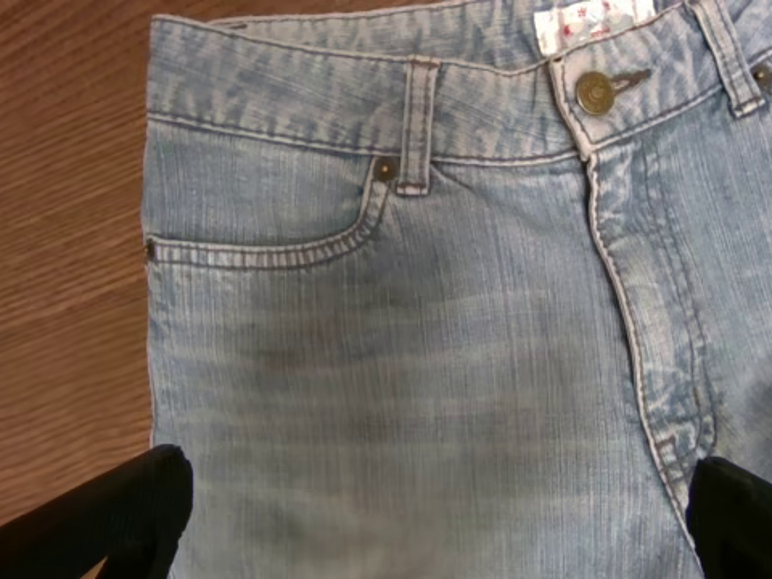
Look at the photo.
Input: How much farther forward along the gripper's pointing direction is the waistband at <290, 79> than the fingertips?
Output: 17.2 cm.
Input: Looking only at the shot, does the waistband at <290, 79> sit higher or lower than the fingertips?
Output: Higher.
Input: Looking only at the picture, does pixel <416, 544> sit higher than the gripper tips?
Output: No.
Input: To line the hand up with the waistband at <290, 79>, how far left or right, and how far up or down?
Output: 6.7 cm left, then 5.5 cm up.
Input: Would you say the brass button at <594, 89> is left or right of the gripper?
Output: Right.
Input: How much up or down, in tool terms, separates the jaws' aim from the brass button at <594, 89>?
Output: 5.2 cm up.
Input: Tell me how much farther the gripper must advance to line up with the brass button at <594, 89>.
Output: 16.4 cm.
